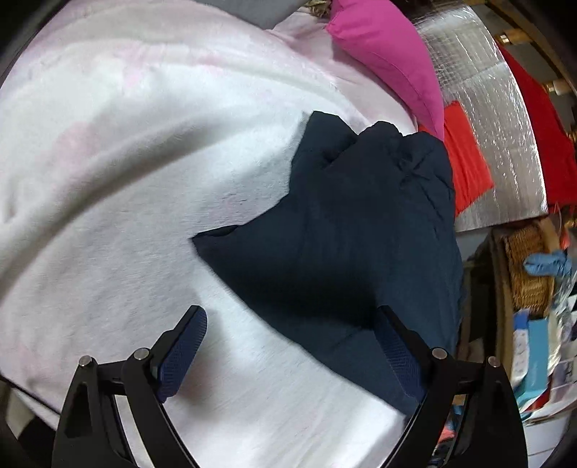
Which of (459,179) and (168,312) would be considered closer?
(168,312)

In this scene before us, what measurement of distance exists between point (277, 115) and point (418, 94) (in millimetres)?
315

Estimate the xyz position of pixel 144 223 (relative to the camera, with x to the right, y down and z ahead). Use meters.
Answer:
(-0.083, -0.014, 0.108)

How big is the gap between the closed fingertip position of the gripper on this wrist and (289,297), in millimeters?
6

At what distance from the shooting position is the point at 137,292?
101mm

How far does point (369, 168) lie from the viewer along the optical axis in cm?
16.6

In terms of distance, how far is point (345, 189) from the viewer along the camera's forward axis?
0.155 meters

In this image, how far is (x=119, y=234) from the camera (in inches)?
3.86

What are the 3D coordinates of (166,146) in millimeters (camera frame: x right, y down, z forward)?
(-82, -67, 121)

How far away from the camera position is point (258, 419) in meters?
0.128

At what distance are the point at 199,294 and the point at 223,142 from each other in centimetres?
11.3

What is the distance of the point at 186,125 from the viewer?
13.2 cm

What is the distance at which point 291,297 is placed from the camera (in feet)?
0.443

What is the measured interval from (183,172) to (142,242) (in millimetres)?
52

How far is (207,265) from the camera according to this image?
0.419 ft

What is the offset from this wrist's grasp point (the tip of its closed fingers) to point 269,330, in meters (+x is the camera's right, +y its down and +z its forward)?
(-0.013, 0.022, 0.014)

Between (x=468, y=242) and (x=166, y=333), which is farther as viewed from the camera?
(x=468, y=242)

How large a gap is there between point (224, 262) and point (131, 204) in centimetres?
6.8

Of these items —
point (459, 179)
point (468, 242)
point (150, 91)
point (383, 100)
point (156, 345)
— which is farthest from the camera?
point (468, 242)

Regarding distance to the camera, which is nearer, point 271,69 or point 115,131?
point 115,131

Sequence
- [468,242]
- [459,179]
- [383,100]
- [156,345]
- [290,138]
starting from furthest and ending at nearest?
[468,242]
[459,179]
[383,100]
[290,138]
[156,345]

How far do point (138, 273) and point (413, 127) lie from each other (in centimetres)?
59.7

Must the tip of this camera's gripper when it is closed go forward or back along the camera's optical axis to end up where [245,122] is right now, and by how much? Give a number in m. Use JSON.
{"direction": "forward", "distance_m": 0.039}

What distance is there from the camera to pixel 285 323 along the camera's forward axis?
0.139 meters

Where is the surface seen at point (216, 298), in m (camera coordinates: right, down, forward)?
(-0.044, 0.031, 0.128)

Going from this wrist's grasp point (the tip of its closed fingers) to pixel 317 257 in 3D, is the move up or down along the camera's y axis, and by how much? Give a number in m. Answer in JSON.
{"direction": "up", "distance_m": 0.028}

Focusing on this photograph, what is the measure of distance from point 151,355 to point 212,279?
0.067 metres
